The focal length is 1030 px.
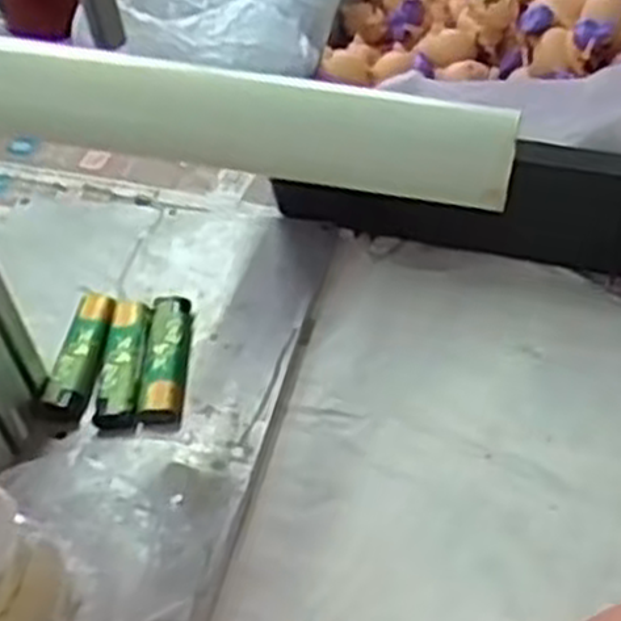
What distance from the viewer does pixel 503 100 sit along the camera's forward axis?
20.12 inches

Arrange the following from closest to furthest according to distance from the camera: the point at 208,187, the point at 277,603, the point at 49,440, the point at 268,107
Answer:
the point at 268,107
the point at 277,603
the point at 49,440
the point at 208,187

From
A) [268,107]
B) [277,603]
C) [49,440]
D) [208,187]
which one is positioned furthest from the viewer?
[208,187]

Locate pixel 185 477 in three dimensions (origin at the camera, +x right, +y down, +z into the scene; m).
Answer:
(-0.059, 0.080, 0.495)

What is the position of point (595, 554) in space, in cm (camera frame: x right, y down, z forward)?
(12.8, 11.0, 44.8)

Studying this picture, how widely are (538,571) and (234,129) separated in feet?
0.99

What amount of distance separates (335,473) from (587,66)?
256 millimetres

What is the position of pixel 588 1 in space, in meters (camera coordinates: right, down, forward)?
(0.152, -0.167, 0.560)

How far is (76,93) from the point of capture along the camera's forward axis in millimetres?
217

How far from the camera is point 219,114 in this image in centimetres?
21.3

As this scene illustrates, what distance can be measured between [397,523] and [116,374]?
0.538 feet

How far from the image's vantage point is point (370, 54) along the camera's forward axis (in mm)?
617

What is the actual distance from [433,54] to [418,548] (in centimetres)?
28.3

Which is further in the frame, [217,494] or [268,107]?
[217,494]

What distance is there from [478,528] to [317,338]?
0.14 meters

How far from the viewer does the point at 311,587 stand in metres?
0.46

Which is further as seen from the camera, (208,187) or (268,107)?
(208,187)

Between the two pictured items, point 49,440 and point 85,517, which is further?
point 49,440

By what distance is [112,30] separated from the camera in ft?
1.55

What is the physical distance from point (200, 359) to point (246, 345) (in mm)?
25

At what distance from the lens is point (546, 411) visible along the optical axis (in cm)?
50.6

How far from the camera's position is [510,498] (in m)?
0.47

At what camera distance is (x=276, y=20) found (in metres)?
0.57
